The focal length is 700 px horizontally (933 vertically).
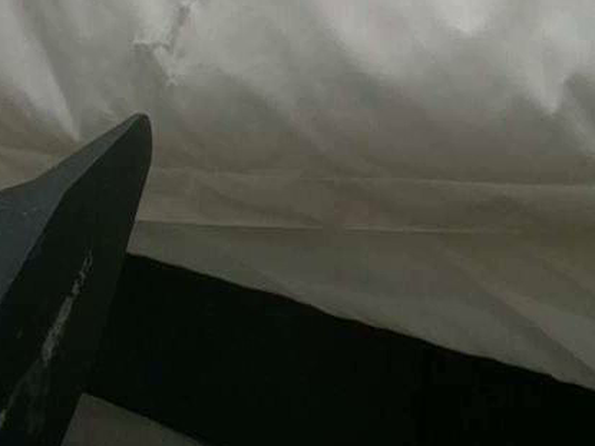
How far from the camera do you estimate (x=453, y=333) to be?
0.42 metres

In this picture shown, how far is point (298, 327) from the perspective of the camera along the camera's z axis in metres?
0.49

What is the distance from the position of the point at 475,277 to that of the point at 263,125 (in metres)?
0.14

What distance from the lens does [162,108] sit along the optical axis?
38.1 centimetres

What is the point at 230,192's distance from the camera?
1.300ft

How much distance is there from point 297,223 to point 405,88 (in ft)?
0.32

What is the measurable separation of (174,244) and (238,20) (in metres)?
0.15

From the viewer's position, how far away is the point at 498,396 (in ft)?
1.46

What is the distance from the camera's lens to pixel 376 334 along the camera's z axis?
46.6 centimetres

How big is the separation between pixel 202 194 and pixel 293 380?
146mm

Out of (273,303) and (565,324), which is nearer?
(565,324)

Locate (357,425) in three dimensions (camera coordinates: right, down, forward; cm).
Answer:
(4.3, 10.4, 49.8)

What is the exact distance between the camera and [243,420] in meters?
0.54

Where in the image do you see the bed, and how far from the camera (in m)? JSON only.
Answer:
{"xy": [426, 19], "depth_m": 0.324}

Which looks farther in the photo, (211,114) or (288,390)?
(288,390)

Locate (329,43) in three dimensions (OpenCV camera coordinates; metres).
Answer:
(0.016, -0.066, 0.341)

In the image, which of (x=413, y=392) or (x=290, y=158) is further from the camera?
(x=413, y=392)

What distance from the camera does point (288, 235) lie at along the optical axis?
42.8cm
